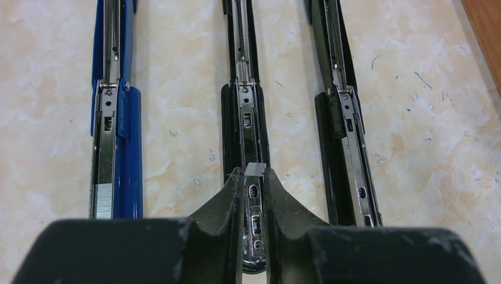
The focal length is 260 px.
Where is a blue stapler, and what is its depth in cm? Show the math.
Position in the image: (115, 202)
Edges: (92, 109), (140, 109)
Size in pixels = 140 − 92 = 48 px
Real size ≈ 3.6 cm
Distance = focal length × real size ÷ size in pixels = 260 × 3.6 ÷ 48 = 19.5 cm
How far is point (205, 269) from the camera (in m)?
0.049
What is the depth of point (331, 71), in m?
0.220
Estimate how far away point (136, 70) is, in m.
0.224
